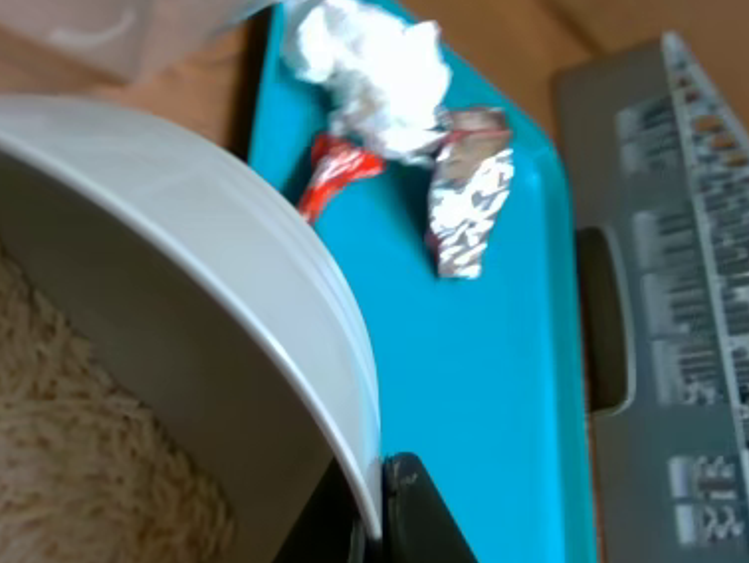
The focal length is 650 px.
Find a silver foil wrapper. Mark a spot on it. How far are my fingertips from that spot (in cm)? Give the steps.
Where the fingertips would meet: at (370, 480), depth ≈ 9.5 cm
Silver foil wrapper: at (468, 189), depth ≈ 36.9 cm
Forward = object depth - fingertip depth = 36.9 - 9.5 = 27.4 cm
Right of the fingertips ≈ 5.3 cm
Down from the fingertips ≈ -7.0 cm
Distance = √(forward² + right² + down²) = √(27.4² + 5.3² + (-7.0)²) = 28.8 cm
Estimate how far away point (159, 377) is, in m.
0.13
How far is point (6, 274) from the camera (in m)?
0.12
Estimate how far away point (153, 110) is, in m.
0.27
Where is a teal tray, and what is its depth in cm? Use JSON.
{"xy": [478, 339], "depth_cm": 40.4}
